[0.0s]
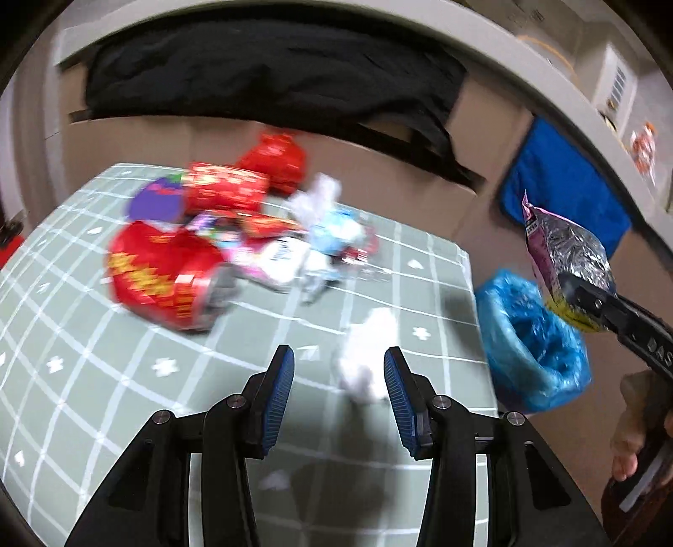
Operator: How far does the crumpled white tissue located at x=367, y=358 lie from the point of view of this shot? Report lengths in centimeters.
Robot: 18.6 cm
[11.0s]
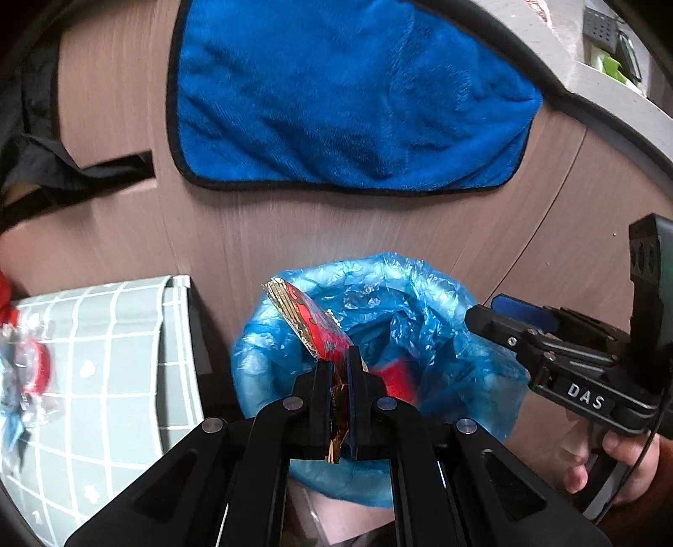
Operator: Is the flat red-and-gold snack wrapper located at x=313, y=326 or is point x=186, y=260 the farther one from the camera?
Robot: Point x=186, y=260
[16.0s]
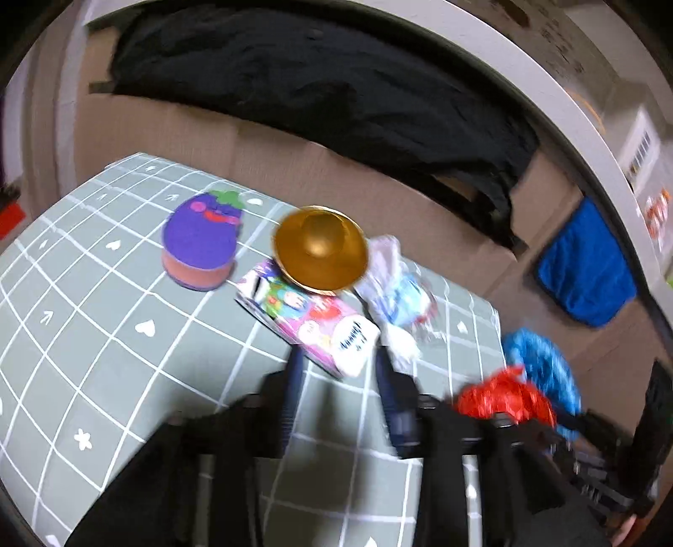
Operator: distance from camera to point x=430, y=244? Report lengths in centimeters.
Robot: 34.1 cm
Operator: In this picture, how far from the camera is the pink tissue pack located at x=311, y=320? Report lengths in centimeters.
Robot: 19.0 cm
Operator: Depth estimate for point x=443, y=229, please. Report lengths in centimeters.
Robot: 32.5 cm
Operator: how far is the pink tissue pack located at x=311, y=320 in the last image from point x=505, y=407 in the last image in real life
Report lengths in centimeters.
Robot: 17.7 cm
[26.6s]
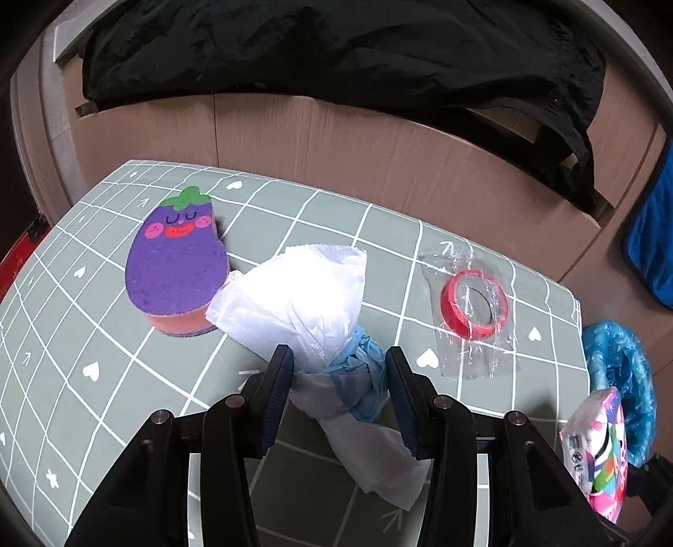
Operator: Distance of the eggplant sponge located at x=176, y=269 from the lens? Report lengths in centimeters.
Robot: 12.4 cm
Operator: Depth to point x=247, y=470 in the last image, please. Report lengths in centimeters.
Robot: 9.5 cm
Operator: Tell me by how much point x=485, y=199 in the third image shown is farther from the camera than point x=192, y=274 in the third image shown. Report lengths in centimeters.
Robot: 10.0 cm
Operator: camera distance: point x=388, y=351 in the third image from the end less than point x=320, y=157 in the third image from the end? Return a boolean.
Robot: False
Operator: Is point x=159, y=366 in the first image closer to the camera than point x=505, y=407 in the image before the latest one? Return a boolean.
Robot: True
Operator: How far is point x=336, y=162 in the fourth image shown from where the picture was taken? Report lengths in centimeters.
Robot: 22.6 cm
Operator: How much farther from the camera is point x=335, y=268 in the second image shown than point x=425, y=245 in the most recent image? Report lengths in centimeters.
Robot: 5.6 cm
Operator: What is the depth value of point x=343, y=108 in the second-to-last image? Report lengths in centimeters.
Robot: 23.2 cm
